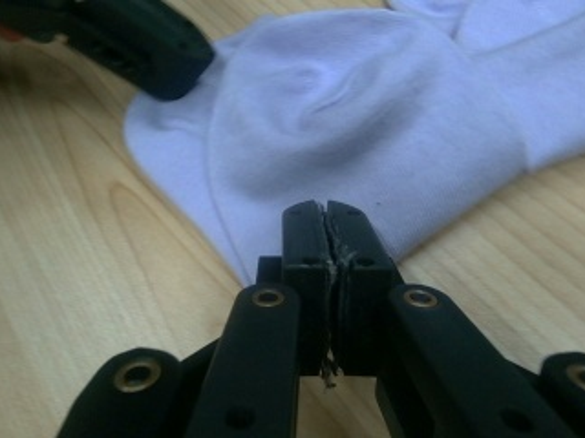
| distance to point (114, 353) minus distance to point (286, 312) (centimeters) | 4.2 |
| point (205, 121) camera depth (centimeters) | 13.1 |
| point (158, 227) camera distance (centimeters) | 12.3 |
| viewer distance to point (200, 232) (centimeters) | 12.1 |
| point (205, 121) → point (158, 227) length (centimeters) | 3.8 |
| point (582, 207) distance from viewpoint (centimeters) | 11.7 |
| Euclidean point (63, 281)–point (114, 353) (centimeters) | 2.9 |
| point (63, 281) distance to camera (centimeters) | 11.8 |
